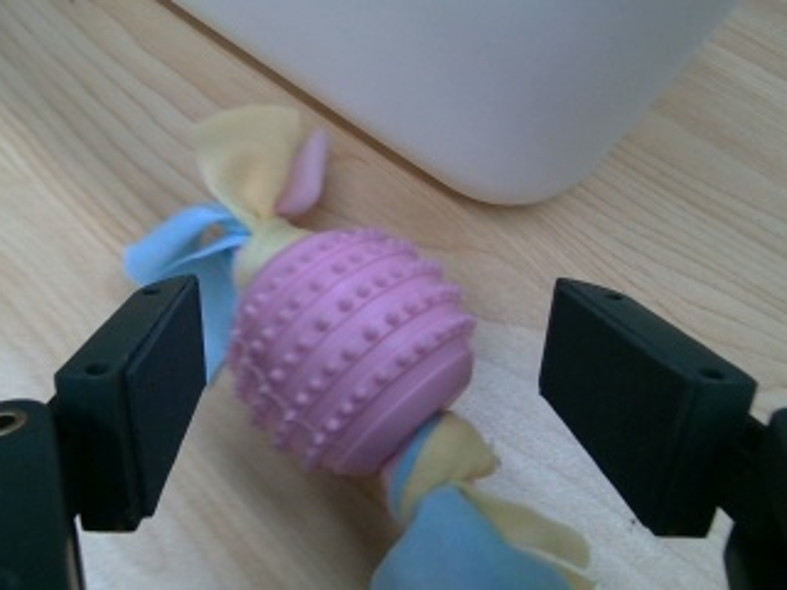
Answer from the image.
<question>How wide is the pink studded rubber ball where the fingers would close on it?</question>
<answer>Just about 0.045 m.</answer>
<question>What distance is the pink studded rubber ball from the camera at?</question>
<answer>The camera is 0.105 m from the pink studded rubber ball.</answer>
